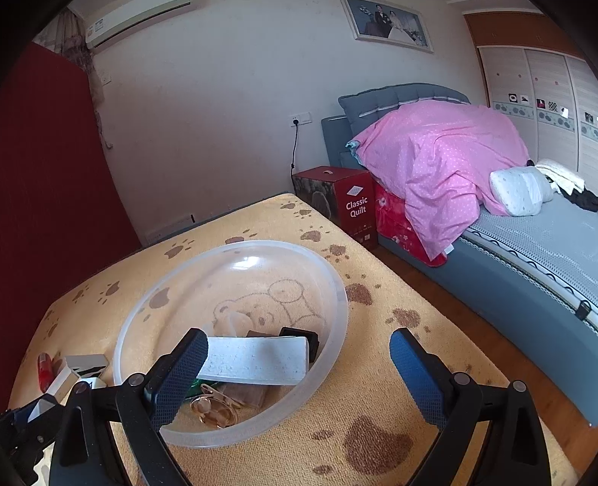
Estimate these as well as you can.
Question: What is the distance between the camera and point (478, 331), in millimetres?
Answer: about 738 mm

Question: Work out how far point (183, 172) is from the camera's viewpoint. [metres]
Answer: about 1.394 m

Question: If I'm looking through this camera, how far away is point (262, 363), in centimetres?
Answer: about 13.3 cm

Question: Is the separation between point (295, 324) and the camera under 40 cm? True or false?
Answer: true

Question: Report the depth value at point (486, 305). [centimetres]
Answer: about 74.7 cm

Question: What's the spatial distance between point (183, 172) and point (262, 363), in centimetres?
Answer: about 157.4 cm

